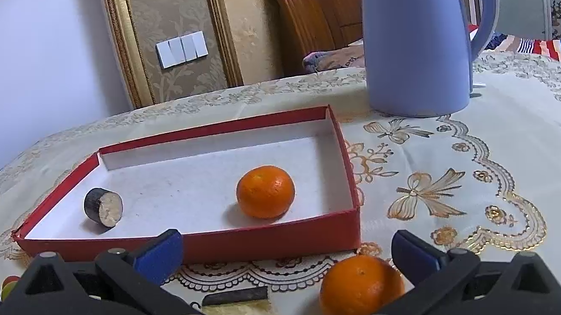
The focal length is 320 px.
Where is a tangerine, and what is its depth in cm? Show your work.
Position in the image: (264, 191)
Edge pixels: (236, 196), (294, 188)
Size in pixels = √((294 - 236)² + (196 - 188)²) = 59 px
Physical size ≈ 4.4 cm
Depth = focal length · physical size / size in pixels = 320 · 4.4 / 59 = 23.9 cm
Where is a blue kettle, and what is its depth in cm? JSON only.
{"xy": [419, 49], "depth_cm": 33.6}
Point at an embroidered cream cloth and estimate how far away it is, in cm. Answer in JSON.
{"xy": [533, 166], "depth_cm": 22.1}
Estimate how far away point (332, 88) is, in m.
0.53
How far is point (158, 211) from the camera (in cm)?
28.2
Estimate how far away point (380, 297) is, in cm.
13.0
